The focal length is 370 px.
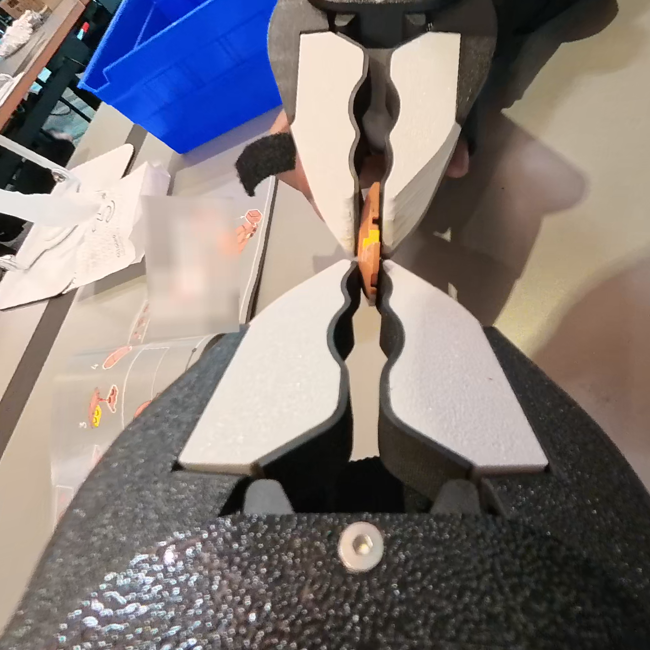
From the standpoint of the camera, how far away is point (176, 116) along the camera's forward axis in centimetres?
38.1

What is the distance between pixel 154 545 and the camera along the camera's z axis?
0.191ft

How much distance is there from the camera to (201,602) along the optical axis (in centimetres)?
4.9

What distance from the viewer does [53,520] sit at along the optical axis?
0.30 metres

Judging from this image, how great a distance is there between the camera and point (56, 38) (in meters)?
1.65

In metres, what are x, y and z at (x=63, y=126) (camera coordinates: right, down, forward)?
(-1.778, -1.394, 2.704)

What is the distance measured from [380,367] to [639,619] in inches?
6.54

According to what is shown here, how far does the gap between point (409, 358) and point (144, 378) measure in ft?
0.67

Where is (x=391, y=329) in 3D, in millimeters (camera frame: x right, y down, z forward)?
(19, 1, 96)

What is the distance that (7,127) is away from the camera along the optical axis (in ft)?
5.48

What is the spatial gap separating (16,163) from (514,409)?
2.12m

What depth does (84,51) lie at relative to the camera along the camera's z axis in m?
1.79

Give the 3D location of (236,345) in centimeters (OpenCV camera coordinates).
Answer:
(-2.0, 0.4, 9.2)

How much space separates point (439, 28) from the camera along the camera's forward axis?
0.13 meters

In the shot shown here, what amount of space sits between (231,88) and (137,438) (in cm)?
37.6

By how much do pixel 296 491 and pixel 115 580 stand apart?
3.1 centimetres

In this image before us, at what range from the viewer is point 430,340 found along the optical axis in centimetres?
8.8

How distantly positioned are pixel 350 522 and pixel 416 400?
2.8 cm
